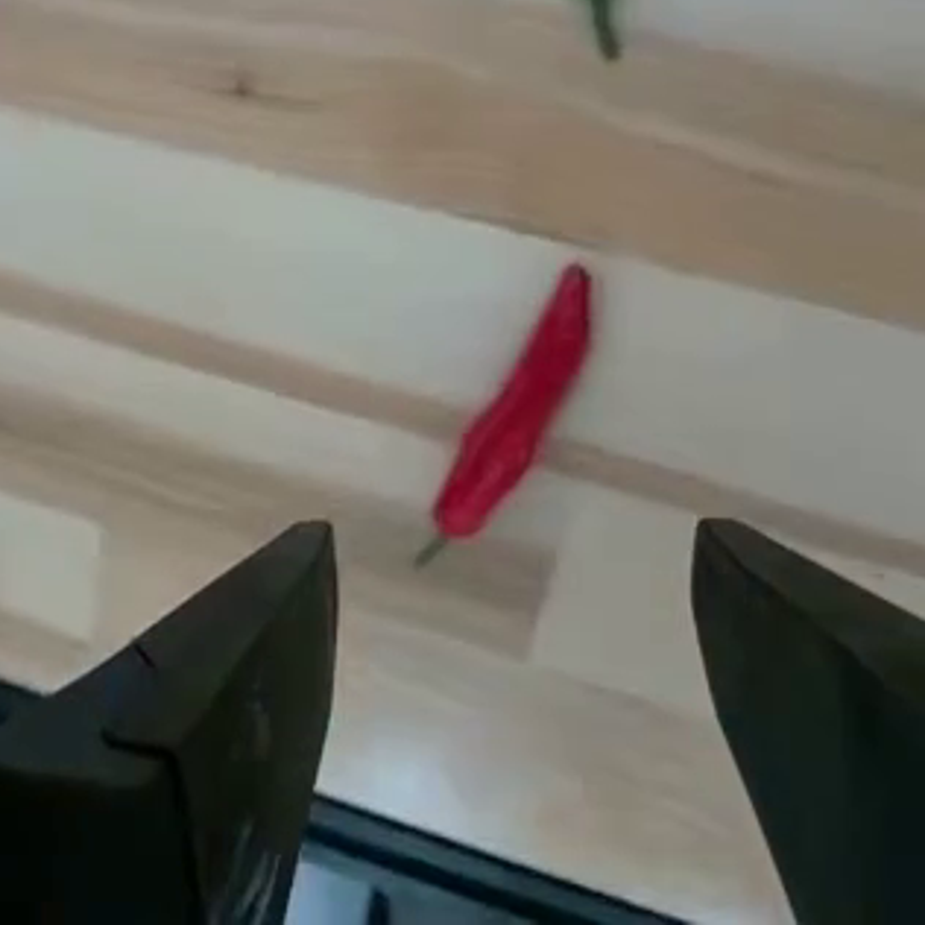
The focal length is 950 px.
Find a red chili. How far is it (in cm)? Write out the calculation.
Pixel: (504, 437)
Edge pixels: (445, 536), (591, 296)
Span in pixels = √((591 - 445)² + (536 - 296)²) = 281 px
Real span ≈ 5.2 cm
Distance from the camera = focal length · real span / span in pixels = 950 · 5.2 / 281 = 17.6 cm
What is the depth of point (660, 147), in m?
0.160
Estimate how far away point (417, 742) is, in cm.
21.4
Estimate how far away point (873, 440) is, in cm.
16.7
